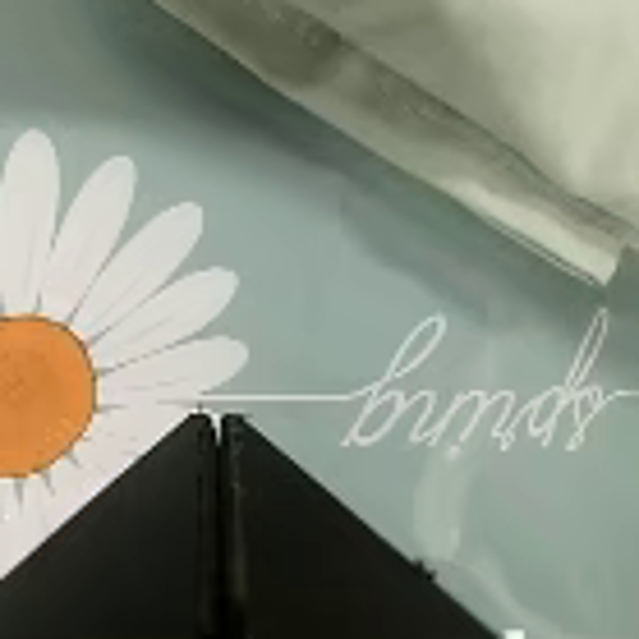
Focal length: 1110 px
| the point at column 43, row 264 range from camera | 24.6cm |
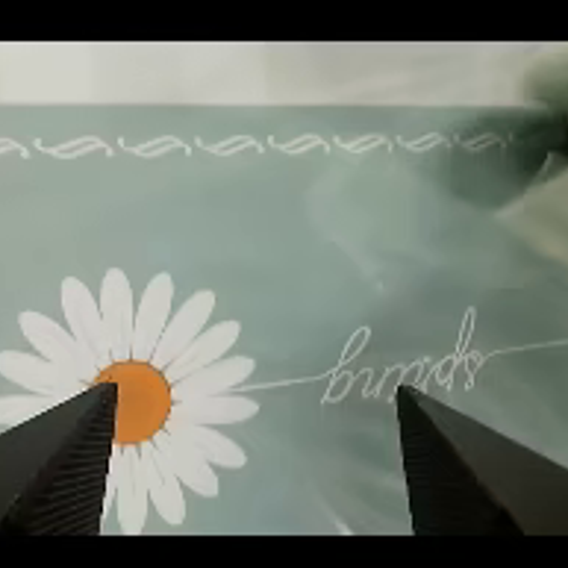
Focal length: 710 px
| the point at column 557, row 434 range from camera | 40.5cm |
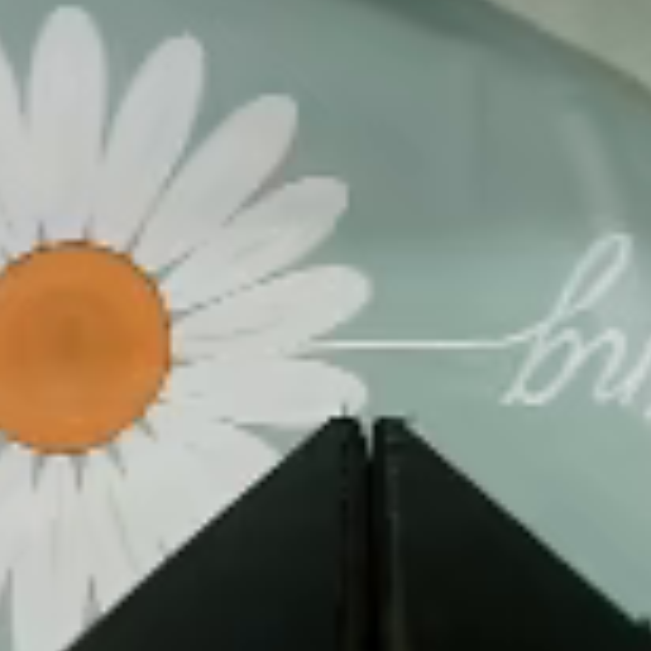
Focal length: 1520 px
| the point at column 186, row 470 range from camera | 28.8cm |
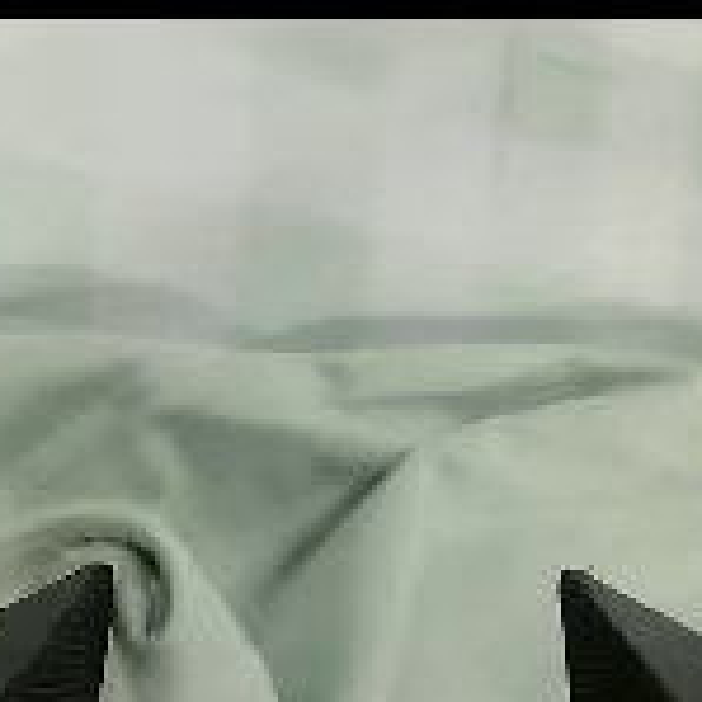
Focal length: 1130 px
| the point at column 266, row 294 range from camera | 31.3cm |
